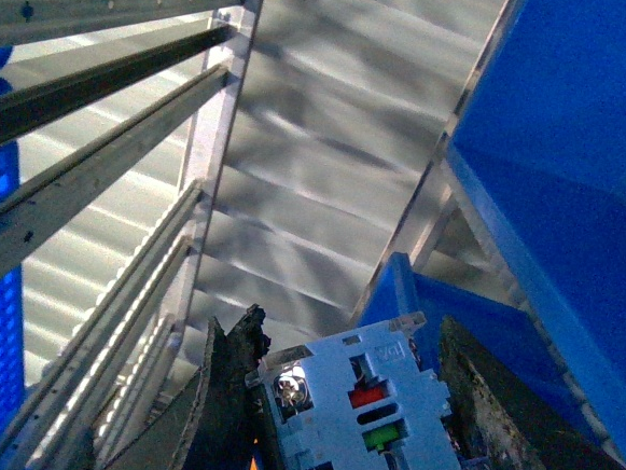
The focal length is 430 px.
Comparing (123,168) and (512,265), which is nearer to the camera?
(512,265)

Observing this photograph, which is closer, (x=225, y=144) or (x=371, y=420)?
(x=371, y=420)

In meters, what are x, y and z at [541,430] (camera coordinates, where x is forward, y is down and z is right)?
(0.066, 0.031, 0.036)

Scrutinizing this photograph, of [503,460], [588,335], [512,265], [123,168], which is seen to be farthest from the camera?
[123,168]

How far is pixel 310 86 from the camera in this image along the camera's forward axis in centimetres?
109.2

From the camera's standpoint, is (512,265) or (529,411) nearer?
(529,411)

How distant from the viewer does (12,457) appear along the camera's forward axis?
51.9 cm

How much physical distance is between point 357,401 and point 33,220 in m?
0.381

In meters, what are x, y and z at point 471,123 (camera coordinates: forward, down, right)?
(0.444, -0.116, 0.165)

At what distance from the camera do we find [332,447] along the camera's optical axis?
0.247 ft

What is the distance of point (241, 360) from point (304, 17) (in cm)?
106.6

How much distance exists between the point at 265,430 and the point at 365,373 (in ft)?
0.071

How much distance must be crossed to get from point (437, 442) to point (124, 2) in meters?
0.458

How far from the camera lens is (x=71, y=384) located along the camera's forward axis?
0.603 m

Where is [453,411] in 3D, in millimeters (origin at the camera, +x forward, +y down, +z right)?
(84, 35, 28)

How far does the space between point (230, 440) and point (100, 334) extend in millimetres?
691

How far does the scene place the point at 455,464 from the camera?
7.8 centimetres

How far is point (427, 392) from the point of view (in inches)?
3.24

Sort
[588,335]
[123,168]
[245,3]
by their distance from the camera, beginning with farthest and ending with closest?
[245,3], [123,168], [588,335]

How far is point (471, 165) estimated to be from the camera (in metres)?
0.394

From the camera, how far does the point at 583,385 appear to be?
193 mm

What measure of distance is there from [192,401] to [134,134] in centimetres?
54.5

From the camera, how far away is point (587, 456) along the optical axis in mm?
63
